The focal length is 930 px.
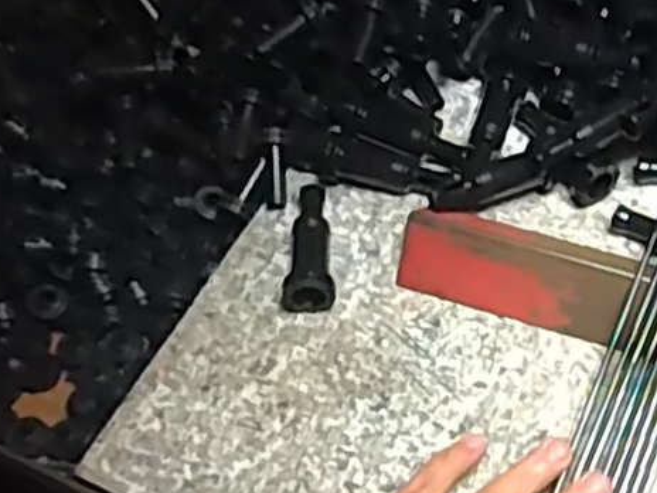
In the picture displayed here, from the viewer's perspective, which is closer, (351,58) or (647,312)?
(647,312)

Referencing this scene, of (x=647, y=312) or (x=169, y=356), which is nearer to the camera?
(x=647, y=312)

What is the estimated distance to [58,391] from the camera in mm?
474

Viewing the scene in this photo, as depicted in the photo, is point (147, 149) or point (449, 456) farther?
point (147, 149)

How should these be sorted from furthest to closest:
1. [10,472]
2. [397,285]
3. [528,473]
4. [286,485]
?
[10,472] → [397,285] → [286,485] → [528,473]

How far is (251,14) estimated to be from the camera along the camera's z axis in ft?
1.65

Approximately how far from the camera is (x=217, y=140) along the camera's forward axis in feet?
1.67

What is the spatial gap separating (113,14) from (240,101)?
3.10 inches

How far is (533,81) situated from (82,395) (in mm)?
277

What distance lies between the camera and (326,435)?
16.33 inches

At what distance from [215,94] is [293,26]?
2.10 inches

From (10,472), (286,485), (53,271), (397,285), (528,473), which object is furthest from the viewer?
(10,472)

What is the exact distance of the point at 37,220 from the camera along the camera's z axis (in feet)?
1.65

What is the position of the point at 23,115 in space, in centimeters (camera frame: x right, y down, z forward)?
(-14.8, -6.3, 50.8)

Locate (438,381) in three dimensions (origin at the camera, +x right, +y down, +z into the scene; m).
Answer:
(0.051, 0.062, 0.417)

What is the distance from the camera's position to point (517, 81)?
494mm

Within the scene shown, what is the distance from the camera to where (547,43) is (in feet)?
1.63

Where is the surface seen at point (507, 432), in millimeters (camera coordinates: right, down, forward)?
(79, 82, 398)

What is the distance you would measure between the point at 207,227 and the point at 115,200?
53 mm

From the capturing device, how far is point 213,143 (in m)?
0.51

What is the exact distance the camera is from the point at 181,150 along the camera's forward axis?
517mm

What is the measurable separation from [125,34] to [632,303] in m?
0.29

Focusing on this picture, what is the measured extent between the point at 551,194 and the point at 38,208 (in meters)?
0.26
